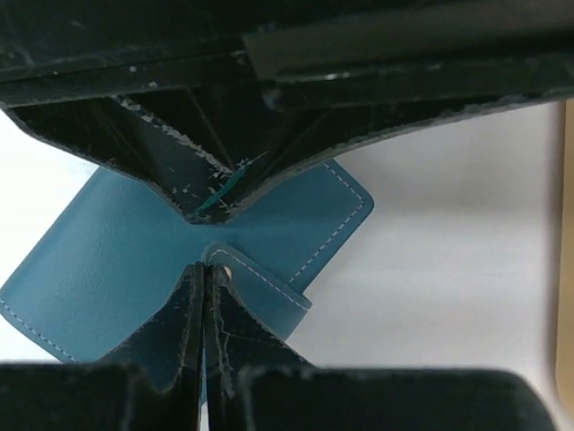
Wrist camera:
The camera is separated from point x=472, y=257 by 195 mm.
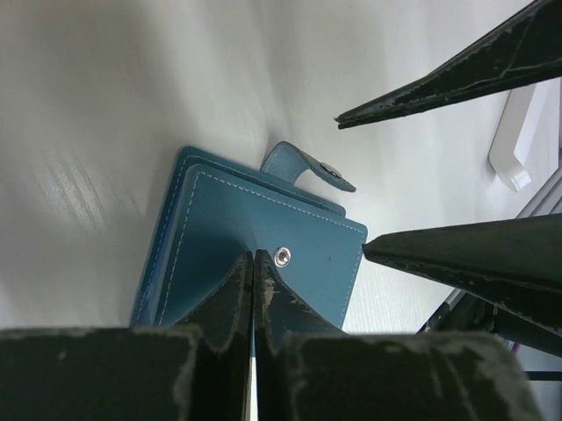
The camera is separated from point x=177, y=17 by 138 mm.
